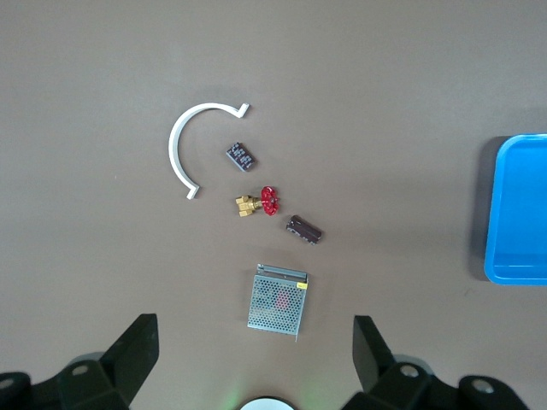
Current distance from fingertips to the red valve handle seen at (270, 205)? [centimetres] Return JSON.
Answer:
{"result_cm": 41.9}
